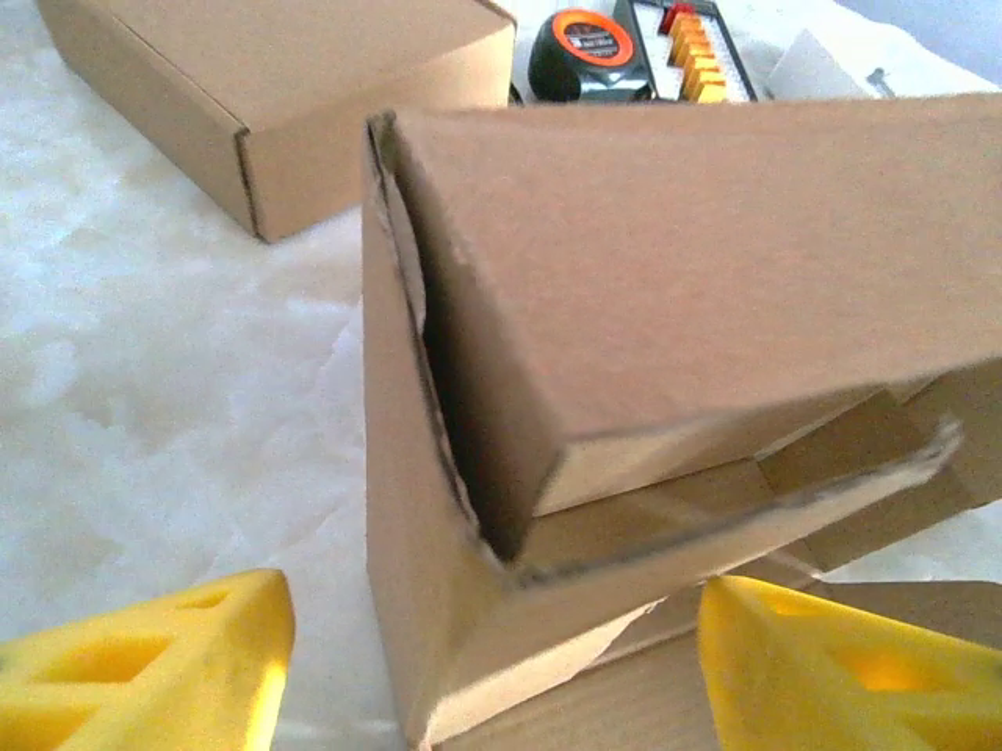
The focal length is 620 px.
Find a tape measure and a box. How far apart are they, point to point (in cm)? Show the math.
Tape measure: at (586, 58), depth ~ 30.8 cm
Box: at (255, 93), depth ~ 22.3 cm
Offset across the image ~ 14.6 cm
Depth offset = 30.8 - 22.3 = 8.5 cm
Distance = sqrt(offset across the image**2 + depth offset**2) = sqrt(14.6**2 + 8.5**2) = 16.9 cm
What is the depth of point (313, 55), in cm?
24.2
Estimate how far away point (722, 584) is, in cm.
8.6
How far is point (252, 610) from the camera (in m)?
0.08
